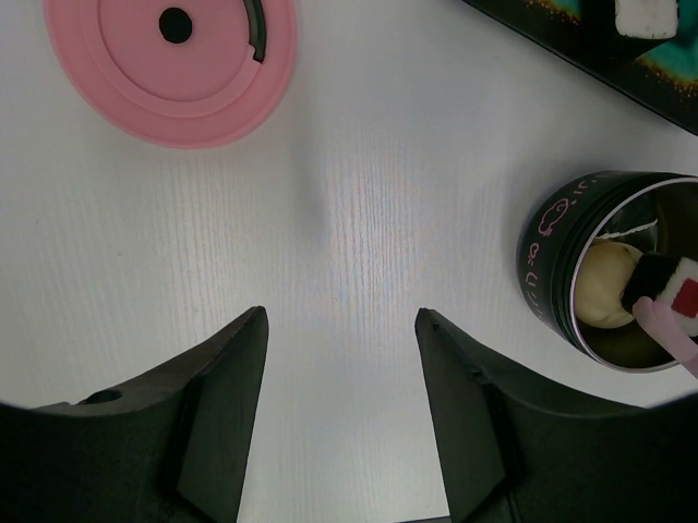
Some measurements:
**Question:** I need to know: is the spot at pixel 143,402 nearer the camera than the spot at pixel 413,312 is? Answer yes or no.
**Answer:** yes

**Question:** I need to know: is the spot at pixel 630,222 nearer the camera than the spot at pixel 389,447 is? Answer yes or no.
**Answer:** yes

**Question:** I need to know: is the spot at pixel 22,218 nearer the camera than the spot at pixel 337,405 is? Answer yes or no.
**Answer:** yes

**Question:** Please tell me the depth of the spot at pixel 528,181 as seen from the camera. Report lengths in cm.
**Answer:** 28.0

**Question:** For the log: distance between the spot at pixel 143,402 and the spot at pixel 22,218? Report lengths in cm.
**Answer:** 23.7

